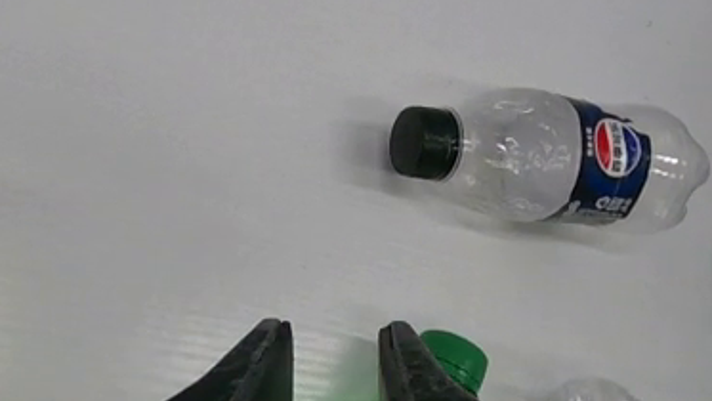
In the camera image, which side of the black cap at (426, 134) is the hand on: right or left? Left.
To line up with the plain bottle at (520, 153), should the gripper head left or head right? Right.
